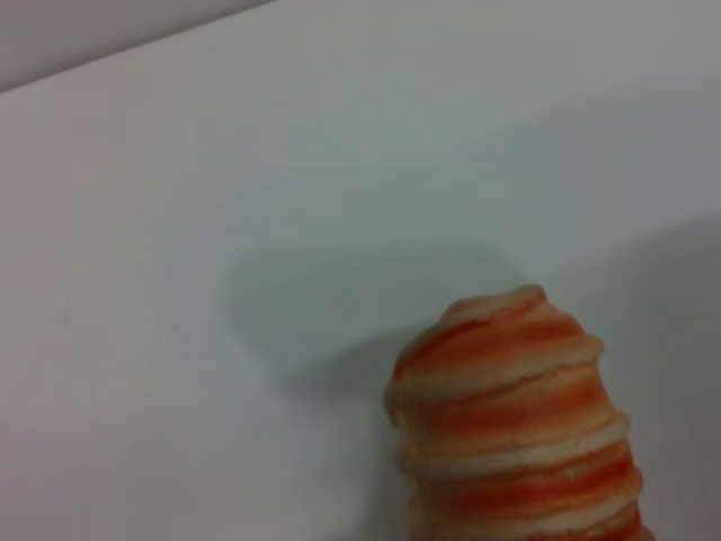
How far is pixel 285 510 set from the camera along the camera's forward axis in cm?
26.1

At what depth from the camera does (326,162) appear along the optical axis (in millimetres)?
315

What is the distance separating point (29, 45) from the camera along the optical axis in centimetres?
31.3

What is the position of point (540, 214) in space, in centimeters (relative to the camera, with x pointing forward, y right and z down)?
(29.6, 8.0, -2.5)

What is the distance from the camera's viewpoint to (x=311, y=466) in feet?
0.87

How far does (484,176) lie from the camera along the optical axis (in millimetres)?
305

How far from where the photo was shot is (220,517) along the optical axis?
261mm

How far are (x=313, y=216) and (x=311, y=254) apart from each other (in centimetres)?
1.8

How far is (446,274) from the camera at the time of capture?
28.6 centimetres

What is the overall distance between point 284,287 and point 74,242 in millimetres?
99

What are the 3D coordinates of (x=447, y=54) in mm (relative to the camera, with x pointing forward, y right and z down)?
(328, 45, -104)

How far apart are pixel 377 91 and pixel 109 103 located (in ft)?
0.42

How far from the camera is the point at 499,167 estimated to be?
12.06 inches

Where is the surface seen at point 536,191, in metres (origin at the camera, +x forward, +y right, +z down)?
(0.300, 0.080, -0.036)

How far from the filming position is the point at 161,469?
0.27m

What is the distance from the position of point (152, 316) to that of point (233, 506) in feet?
0.28

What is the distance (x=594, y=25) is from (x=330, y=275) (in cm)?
17.4

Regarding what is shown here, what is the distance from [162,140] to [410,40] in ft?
0.42
